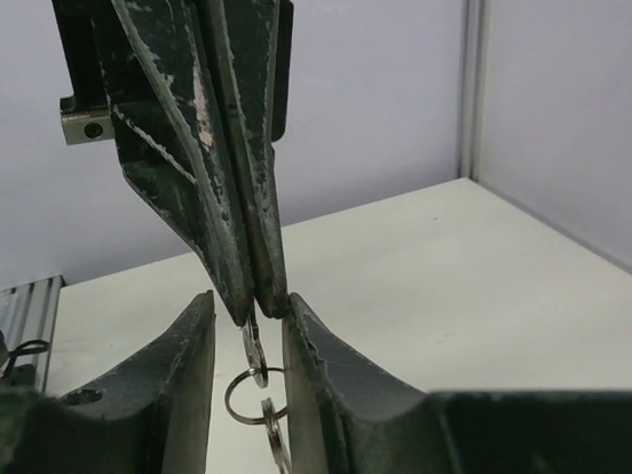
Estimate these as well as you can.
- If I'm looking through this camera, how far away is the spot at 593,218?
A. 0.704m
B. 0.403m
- A
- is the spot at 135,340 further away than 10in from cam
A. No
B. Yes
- B
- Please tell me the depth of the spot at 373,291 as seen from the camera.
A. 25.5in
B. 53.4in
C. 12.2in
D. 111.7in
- A
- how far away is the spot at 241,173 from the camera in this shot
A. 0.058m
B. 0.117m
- B
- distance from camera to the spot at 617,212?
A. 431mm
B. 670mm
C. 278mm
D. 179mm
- B
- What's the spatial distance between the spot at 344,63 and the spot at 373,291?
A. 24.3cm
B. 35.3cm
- B
